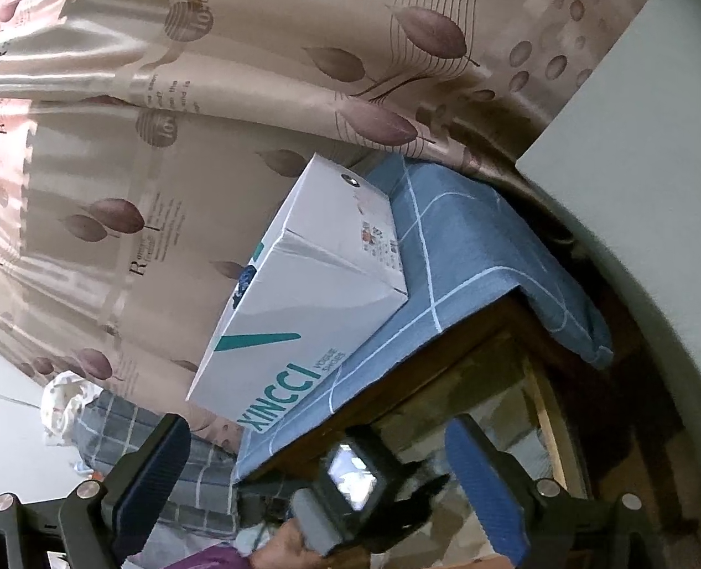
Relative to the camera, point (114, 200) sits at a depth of fifty-five centimetres.
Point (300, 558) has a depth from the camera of twenty-six centimetres.
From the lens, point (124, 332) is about seventy-two centimetres away.
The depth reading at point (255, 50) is thirty-nine centimetres.
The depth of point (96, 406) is ninety-eight centimetres.
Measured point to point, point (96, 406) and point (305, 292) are one hundred twenty-six centimetres apart.
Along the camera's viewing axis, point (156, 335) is seventy-four centimetres out.
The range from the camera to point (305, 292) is twenty-seven centimetres.
